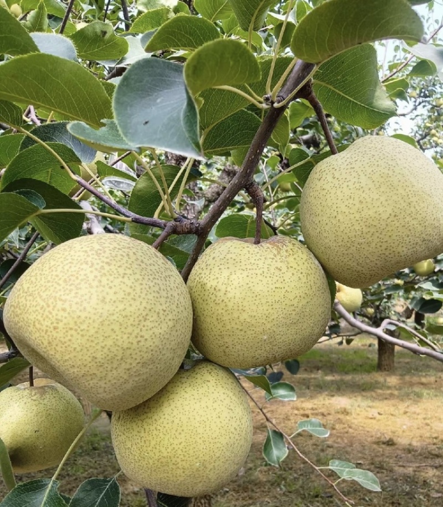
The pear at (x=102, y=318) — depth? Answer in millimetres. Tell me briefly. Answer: The depth of the pear at (x=102, y=318) is 438 mm.
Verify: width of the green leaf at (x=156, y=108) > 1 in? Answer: yep
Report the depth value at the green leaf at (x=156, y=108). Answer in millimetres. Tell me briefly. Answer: Seen from the camera, the green leaf at (x=156, y=108) lies at a depth of 388 mm.
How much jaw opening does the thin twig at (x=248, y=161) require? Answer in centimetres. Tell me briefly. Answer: For the thin twig at (x=248, y=161), the width is 0.9 cm.
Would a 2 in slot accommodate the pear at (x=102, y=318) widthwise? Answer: nope
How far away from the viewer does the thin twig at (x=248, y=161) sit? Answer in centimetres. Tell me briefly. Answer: Relative to the camera, the thin twig at (x=248, y=161) sits at a depth of 49.6 cm.
